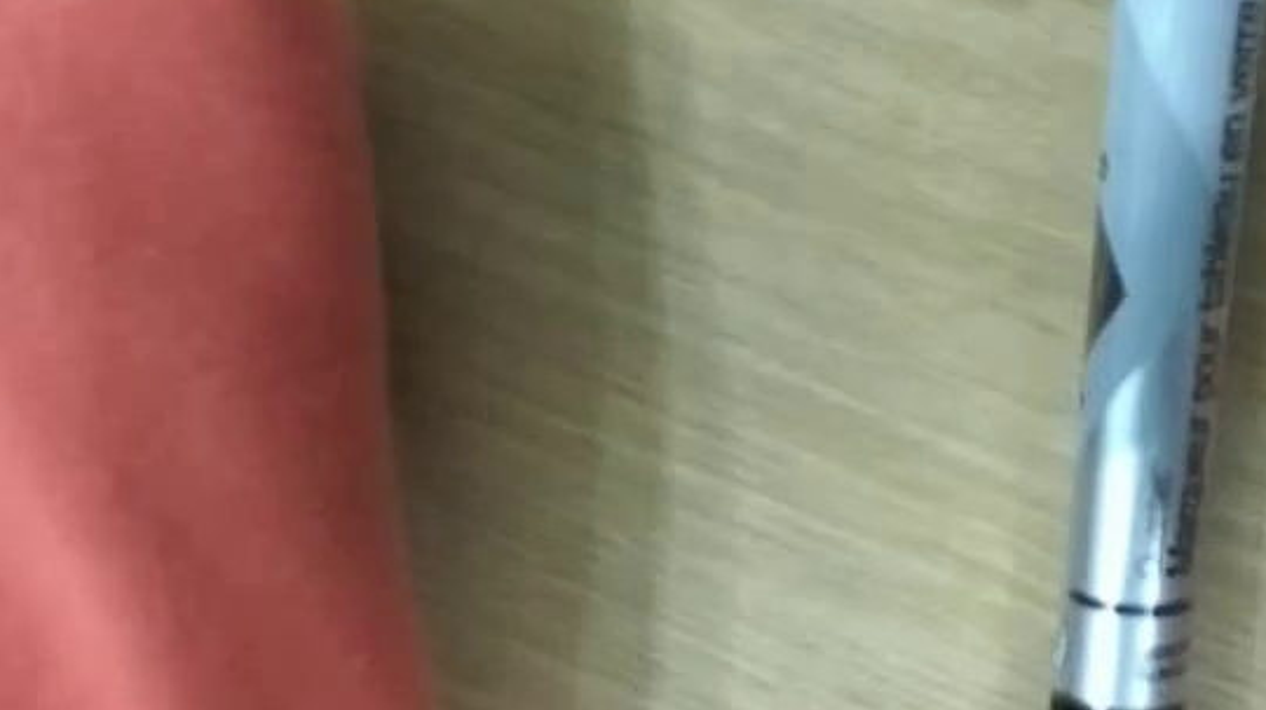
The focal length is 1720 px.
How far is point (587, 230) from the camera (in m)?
0.210
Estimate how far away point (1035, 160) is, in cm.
19.9
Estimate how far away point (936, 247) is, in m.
0.205
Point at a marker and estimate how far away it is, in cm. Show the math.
Pixel: (1152, 343)
Edge pixels: (1086, 380), (1210, 393)
Apparent size = √((1210 - 1086)² + (393 - 380)²) = 125 px
Physical size ≈ 1.4 cm
Distance = focal length × physical size / apparent size = 1720 × 1.4 / 125 = 19.3 cm
